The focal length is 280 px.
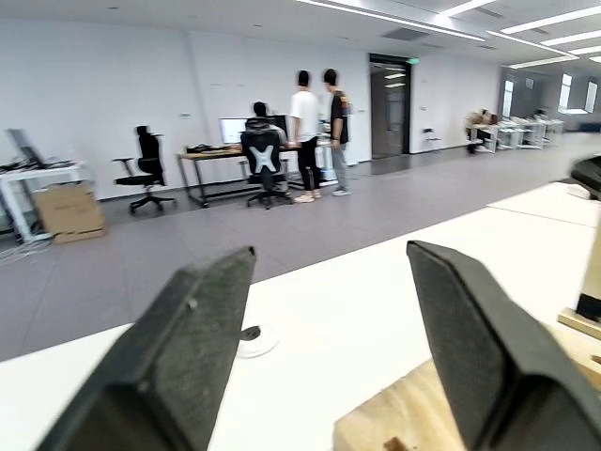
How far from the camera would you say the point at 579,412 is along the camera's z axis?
0.142 ft

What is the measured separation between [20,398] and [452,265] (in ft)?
1.43

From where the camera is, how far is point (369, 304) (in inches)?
17.46

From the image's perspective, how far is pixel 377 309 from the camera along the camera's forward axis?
1.419 ft

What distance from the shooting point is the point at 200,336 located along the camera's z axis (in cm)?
6.4

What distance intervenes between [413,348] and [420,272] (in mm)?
310

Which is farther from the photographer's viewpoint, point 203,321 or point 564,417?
point 203,321

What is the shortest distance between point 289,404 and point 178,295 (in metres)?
0.26

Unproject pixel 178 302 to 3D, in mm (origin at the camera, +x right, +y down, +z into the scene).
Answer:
(-28, 13, 61)

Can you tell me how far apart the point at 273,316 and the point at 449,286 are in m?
0.38

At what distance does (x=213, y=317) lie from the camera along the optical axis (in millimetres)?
71

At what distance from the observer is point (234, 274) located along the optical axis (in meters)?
0.08

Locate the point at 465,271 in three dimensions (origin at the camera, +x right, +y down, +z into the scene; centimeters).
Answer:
(3.7, 0.7, 6.8)

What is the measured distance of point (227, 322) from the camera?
0.258 feet

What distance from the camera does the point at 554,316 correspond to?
0.38 meters

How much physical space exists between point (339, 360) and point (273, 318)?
0.12 meters

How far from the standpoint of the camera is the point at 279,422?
263mm

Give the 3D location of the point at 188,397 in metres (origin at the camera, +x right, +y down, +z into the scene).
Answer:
(-0.025, 0.033, 0.059)

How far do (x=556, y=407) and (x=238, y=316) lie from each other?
0.07 m

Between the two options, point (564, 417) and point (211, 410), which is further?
point (211, 410)
